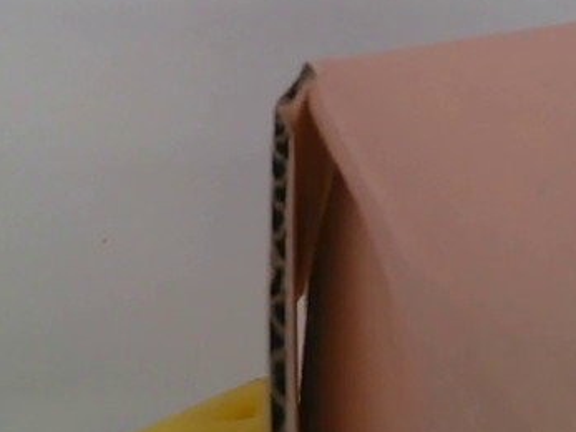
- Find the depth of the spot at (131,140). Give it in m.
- Somewhere near 0.263 m.
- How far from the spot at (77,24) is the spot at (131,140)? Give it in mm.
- 63 mm or so.
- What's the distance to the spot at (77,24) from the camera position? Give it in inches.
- About 11.0 in from the camera.
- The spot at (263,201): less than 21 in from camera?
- Yes.
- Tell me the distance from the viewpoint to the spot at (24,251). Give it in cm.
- It's 23.4 cm away.
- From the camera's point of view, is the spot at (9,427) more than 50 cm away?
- No.
